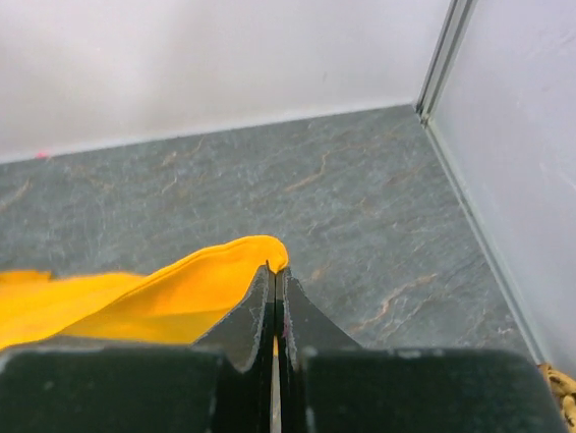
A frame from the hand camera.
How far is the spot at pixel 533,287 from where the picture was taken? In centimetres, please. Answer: 58.0 cm
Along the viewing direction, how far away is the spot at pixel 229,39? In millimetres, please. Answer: 644 mm
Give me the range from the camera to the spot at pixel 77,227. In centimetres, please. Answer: 67.4 cm
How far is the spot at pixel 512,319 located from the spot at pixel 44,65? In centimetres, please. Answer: 81.3 cm
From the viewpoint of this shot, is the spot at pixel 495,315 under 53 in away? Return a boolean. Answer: True
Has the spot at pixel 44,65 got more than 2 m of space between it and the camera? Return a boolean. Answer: False
